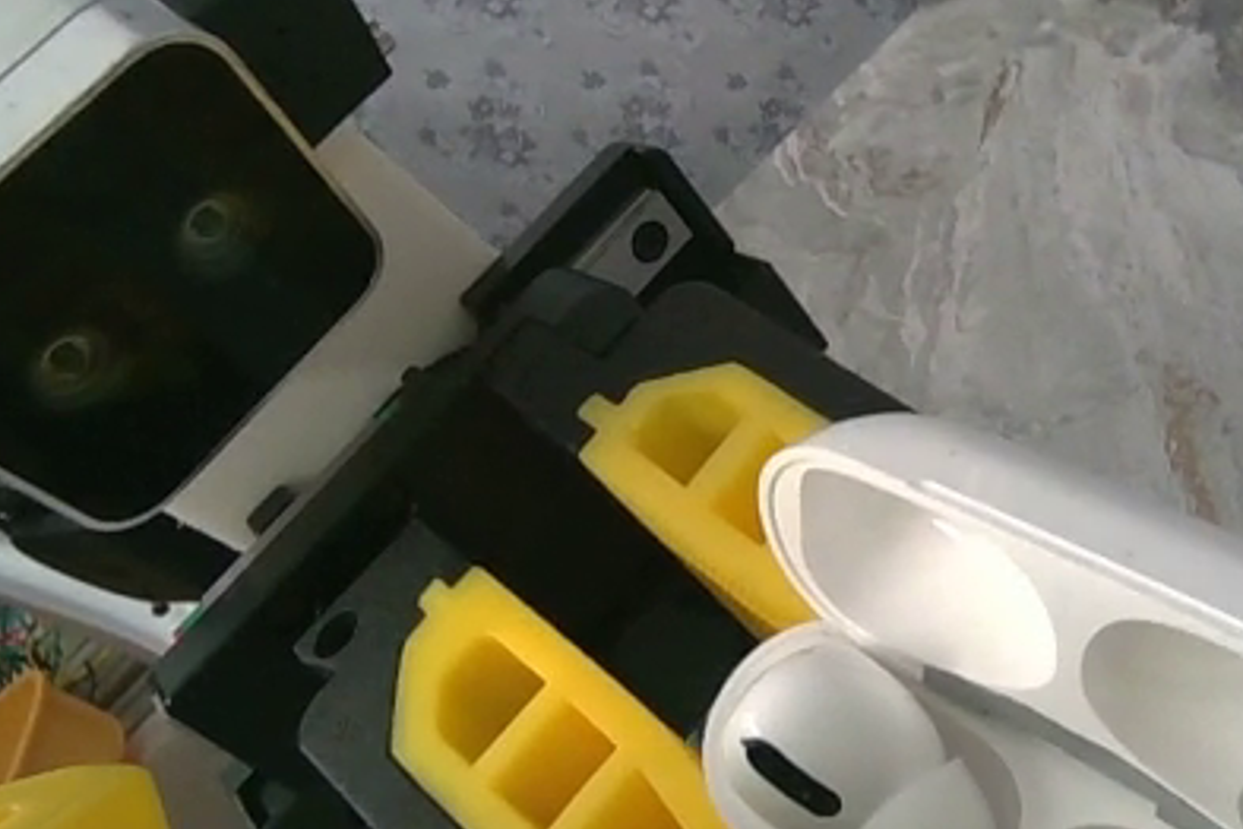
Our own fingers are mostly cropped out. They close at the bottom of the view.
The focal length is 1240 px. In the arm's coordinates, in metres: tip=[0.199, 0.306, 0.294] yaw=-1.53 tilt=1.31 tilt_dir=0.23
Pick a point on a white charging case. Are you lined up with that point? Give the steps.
White charging case: at (1143, 675)
Spot straight below the gripper: (777, 810)
Offset right in the picture: about 0.029 m
Offset up in the picture: about 0.002 m
Picture right, in the arm's axes = (cos(yaw), sin(yaw)) = (cos(-1.53), sin(-1.53)) = (0.041, -0.999)
Picture up, in the arm's axes = (-sin(yaw), cos(yaw)) = (0.999, 0.041)
Move = offset right * picture right + offset up * picture up = 0.029 * (0.041, -0.999) + 0.002 * (0.999, 0.041) = (0.003, -0.029) m
Goal = tip + move = (0.199, 0.306) + (0.003, -0.029) = (0.202, 0.277) m
Length of the move = sqrt(0.003^2 + (-0.029)^2) = 0.029 m
Lined up (within 0.02 m)? 0.029 >= 0.02, so no
